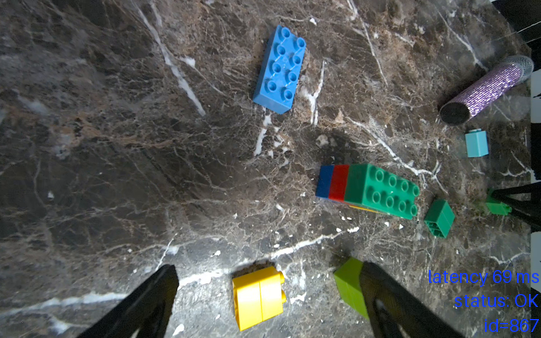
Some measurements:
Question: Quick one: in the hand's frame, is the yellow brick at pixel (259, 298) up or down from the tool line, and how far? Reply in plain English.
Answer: Move 7.3 cm down.

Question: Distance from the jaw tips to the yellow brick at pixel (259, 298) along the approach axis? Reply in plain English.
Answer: Approx. 2.9 cm.

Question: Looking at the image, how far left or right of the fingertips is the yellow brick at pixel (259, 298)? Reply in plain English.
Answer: Roughly 0.5 cm left for the yellow brick at pixel (259, 298).

